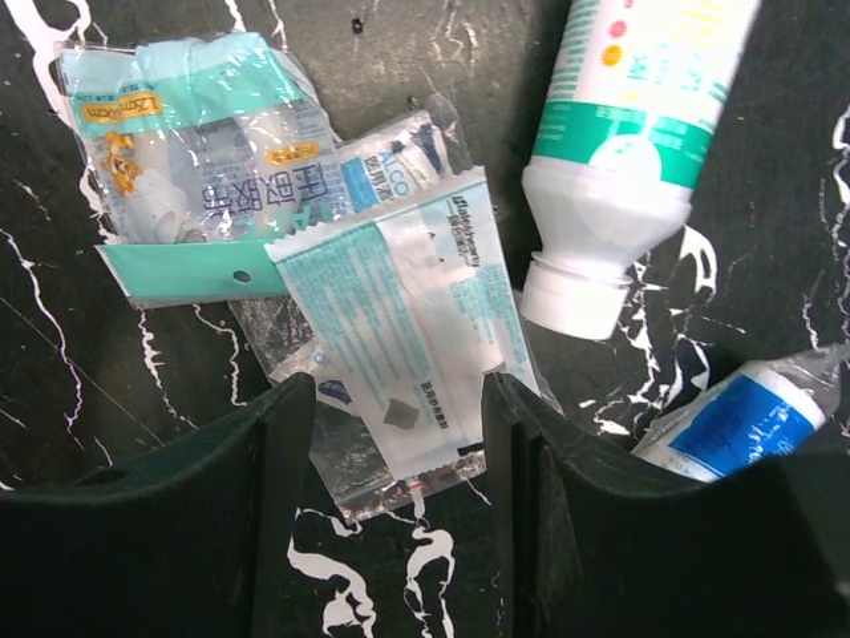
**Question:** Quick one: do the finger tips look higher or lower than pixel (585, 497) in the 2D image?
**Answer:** Higher.

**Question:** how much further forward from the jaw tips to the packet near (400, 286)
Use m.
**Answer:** About 0.019 m.

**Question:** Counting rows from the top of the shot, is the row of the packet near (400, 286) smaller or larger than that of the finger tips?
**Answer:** Smaller.

